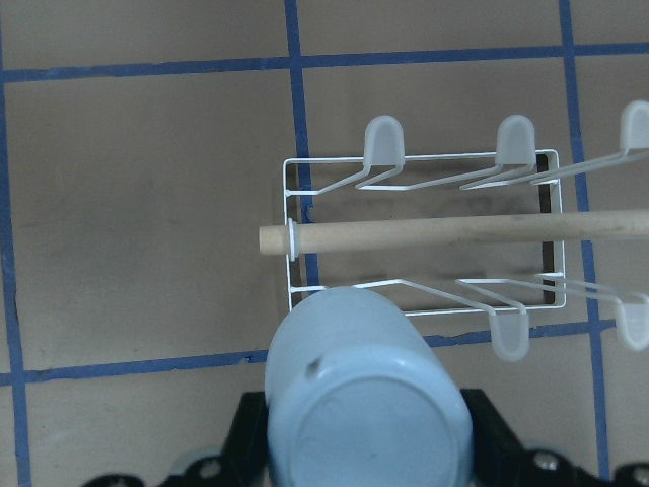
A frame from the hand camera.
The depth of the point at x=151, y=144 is 38 cm.
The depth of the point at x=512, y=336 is 24 cm.
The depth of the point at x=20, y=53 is 37 cm.
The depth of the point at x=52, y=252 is 37 cm.
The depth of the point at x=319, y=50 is 39 cm.
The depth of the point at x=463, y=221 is 22 cm.
